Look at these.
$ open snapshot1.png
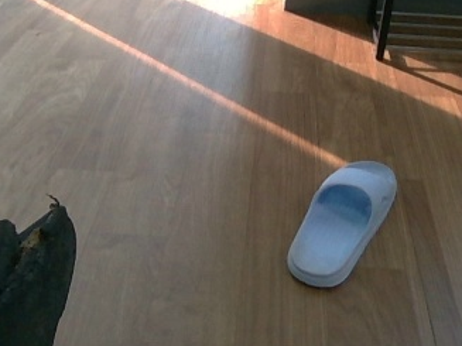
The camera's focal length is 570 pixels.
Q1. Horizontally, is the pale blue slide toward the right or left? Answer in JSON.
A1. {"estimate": "right"}

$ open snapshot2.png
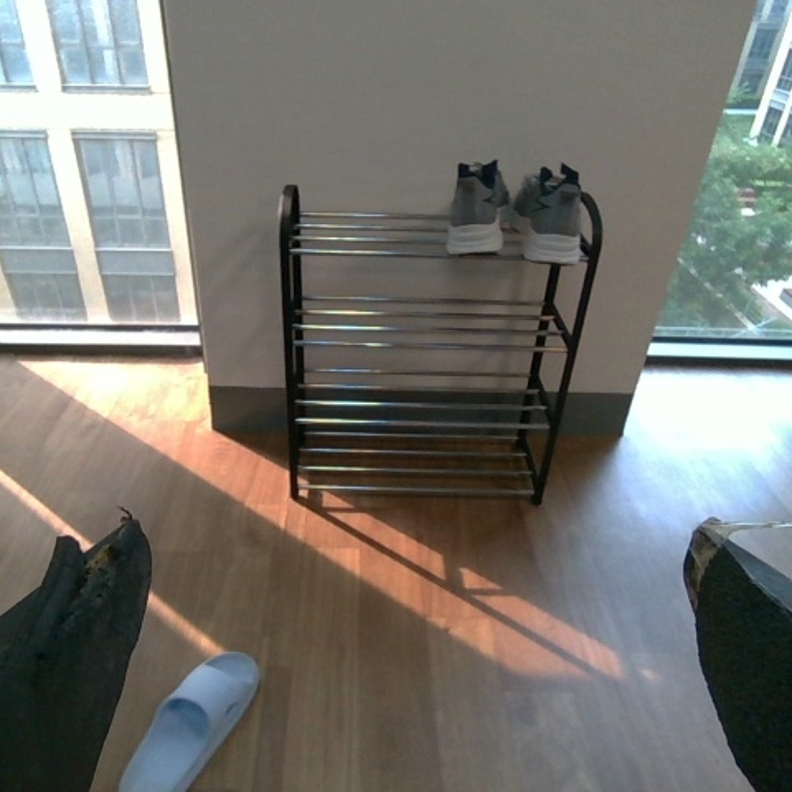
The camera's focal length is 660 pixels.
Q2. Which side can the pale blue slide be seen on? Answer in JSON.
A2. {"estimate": "left"}

